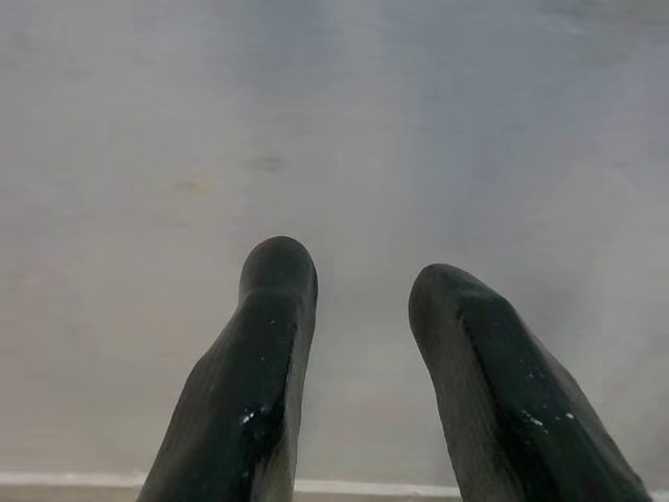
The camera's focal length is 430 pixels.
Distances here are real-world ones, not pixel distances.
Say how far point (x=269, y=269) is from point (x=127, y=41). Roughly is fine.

about 320 mm

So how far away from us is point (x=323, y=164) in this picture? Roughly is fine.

about 379 mm

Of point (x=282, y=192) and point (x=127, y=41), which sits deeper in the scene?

point (x=282, y=192)

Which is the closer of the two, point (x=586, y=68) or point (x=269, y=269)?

point (x=269, y=269)

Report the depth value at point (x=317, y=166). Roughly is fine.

about 381 mm

